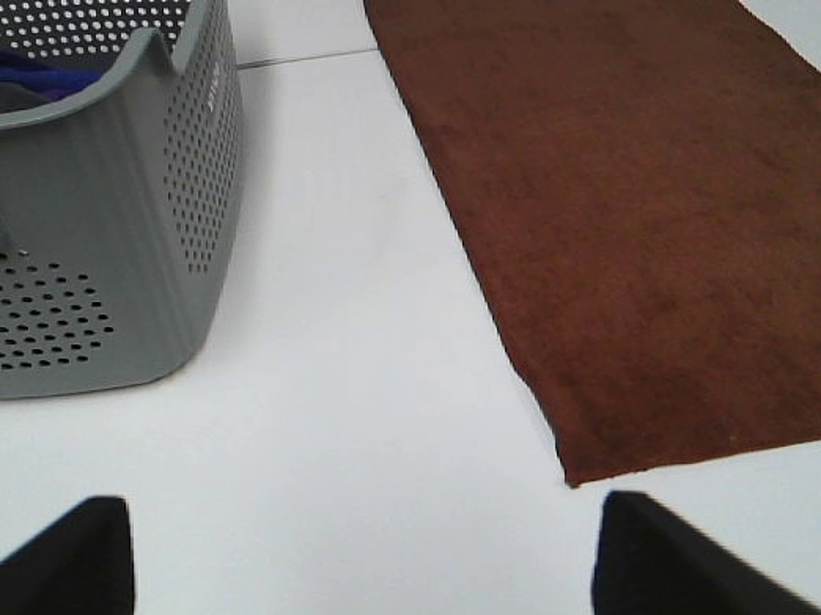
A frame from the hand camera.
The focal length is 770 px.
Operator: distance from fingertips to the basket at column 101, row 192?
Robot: I estimate 282 mm.
